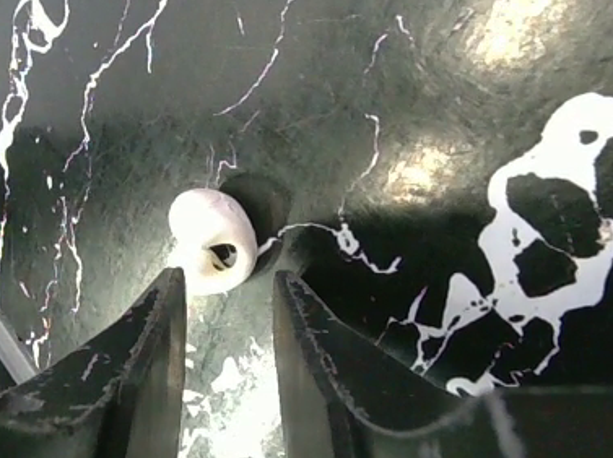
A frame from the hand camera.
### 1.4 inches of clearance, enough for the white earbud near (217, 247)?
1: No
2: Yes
2

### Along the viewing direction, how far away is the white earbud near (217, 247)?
6 inches

